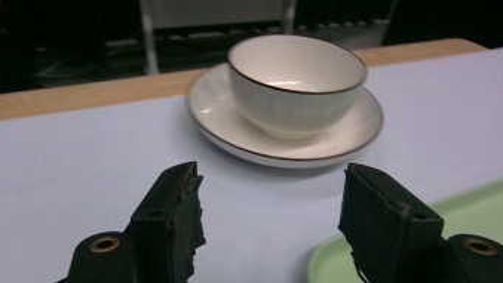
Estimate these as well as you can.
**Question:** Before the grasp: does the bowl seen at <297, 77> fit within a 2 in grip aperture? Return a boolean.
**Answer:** False

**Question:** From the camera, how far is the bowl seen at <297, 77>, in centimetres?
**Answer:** That's 31.7 cm.

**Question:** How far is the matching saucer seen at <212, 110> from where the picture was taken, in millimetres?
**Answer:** Around 318 mm.

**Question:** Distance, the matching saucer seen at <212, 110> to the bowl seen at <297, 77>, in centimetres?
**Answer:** The distance is about 8.9 cm.

